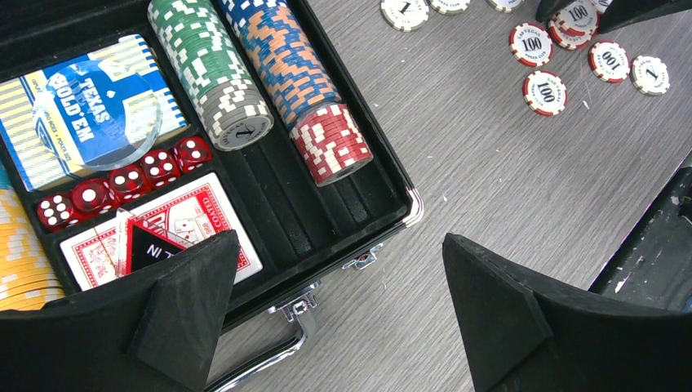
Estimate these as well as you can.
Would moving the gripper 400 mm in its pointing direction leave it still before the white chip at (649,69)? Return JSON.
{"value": false}
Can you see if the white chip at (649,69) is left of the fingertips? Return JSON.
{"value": false}
